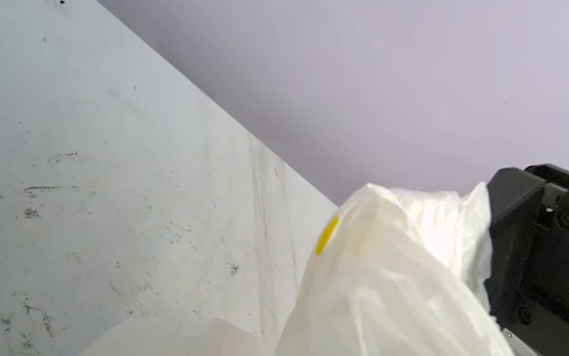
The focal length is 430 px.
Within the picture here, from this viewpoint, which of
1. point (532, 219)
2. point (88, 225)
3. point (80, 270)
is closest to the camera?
point (532, 219)

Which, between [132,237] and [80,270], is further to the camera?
[132,237]

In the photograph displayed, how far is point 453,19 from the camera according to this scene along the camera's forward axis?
486 mm

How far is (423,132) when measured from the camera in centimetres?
55.5

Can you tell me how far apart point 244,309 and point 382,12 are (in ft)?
1.15

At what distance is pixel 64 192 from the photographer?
0.35 meters

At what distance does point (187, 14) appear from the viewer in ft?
1.87

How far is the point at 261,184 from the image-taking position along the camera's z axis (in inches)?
19.40

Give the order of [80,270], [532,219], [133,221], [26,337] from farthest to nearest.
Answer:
[133,221]
[80,270]
[26,337]
[532,219]

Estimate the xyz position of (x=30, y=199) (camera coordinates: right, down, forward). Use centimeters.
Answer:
(-16.2, 1.6, 32.9)

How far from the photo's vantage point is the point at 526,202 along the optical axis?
15.2cm

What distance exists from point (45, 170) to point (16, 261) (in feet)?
0.25

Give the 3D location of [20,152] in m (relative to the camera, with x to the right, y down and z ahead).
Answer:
(-0.176, -0.013, 0.349)

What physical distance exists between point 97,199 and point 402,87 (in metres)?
0.36

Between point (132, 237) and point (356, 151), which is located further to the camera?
point (356, 151)

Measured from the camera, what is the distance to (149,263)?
0.35 m

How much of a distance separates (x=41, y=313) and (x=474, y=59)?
47.7 cm

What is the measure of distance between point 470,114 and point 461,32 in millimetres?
96

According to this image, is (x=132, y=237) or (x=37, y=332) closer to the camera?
(x=37, y=332)

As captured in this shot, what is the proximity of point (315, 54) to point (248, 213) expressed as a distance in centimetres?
21.6

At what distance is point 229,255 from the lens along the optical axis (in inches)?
15.63

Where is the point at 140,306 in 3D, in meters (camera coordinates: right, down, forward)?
(-0.096, 0.085, 0.320)

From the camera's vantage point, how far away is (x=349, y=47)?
0.54 metres
